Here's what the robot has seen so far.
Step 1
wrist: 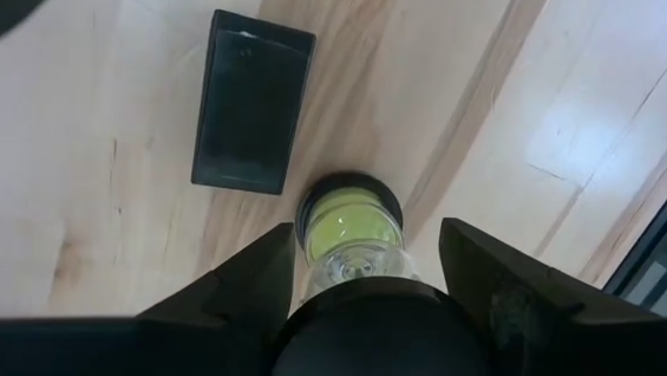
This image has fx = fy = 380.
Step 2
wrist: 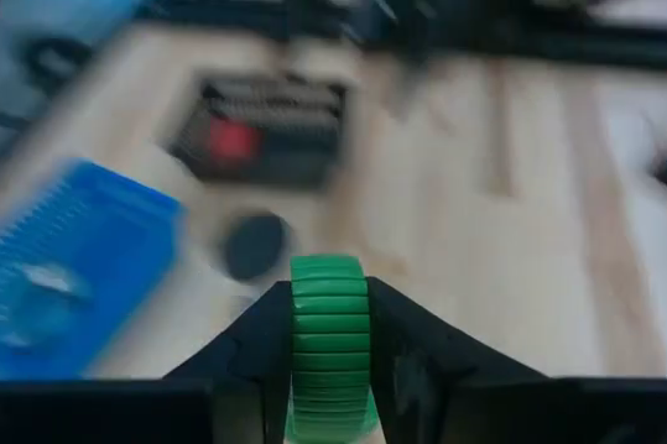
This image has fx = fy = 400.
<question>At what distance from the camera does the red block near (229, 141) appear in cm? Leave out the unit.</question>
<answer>38.8</answer>
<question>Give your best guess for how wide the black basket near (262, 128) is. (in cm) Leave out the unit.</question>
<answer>15.2</answer>
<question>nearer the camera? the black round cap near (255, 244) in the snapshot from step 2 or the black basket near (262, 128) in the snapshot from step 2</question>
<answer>black round cap</answer>
